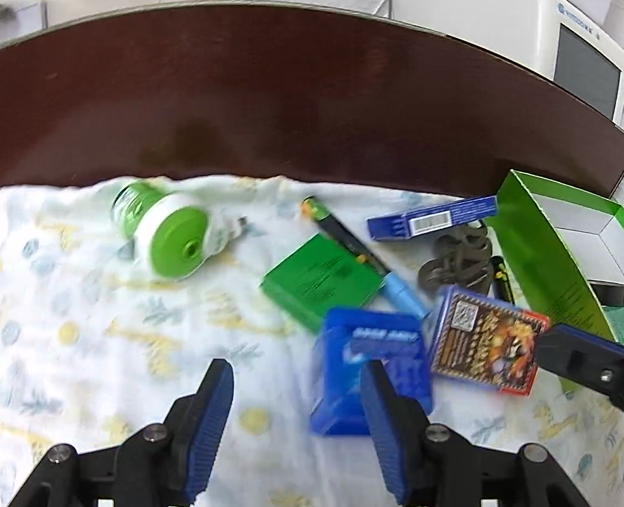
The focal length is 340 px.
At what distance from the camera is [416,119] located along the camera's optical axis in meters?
0.253

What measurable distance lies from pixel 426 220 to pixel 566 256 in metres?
0.129

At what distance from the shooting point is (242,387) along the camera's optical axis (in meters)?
0.181

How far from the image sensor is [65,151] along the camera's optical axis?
8.42 inches

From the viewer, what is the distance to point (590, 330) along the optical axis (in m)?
0.191

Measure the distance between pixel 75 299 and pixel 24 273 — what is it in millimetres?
67

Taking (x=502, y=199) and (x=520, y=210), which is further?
(x=502, y=199)

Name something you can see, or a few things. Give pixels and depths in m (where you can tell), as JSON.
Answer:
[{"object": "long blue box", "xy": [433, 218], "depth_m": 0.242}, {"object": "white monitor", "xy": [571, 50]}, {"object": "grey-brown clip", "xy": [458, 265], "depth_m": 0.230}, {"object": "green box", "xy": [323, 284], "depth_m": 0.217}, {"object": "dark brown table", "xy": [246, 99], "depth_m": 0.224}, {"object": "black pen", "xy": [340, 237], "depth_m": 0.261}]

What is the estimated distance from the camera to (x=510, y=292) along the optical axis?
25.0 cm

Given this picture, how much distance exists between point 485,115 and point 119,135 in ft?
0.999

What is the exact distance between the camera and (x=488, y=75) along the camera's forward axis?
0.225 metres

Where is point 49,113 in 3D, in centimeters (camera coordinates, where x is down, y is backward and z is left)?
(-11.6, -18.7, 20.2)

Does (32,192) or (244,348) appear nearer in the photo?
(244,348)

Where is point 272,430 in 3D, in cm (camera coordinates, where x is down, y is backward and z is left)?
(9.7, -16.6, 2.1)

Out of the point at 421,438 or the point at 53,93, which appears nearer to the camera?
the point at 421,438

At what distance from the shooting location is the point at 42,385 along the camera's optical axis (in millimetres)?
150

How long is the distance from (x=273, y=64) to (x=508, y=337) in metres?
0.244

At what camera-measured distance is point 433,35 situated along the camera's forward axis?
19.9 cm
